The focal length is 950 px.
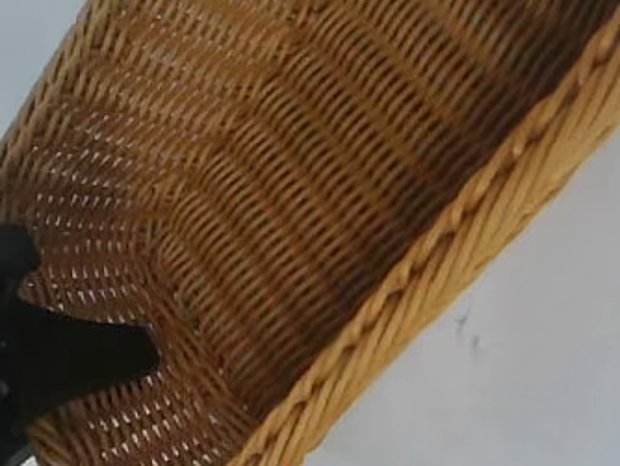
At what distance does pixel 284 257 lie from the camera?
386 mm

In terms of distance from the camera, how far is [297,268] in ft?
1.25

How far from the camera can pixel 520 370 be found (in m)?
0.32

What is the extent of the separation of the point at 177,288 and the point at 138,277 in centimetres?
1.8

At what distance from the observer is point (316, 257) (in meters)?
0.38

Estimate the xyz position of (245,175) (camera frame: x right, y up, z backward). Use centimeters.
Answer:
(-2.6, 2.4, -40.4)

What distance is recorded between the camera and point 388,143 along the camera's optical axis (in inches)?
14.02

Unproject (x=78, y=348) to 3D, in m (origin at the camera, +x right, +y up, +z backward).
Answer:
(-0.084, -0.042, -0.351)

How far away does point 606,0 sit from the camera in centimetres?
30.1

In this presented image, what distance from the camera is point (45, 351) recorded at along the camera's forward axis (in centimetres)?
34.0

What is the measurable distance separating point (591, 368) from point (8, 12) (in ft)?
1.25

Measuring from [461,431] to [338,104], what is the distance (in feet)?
0.43

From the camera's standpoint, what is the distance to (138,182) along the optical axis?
1.371ft

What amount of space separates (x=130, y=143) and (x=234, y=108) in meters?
0.05

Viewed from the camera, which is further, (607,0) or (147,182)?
(147,182)

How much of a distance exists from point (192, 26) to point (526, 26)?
13.2 centimetres

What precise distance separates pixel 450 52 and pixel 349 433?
14.9cm

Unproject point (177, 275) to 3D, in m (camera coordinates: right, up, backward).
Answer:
(-0.058, -0.019, -0.426)

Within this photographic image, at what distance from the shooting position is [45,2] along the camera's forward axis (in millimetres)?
512
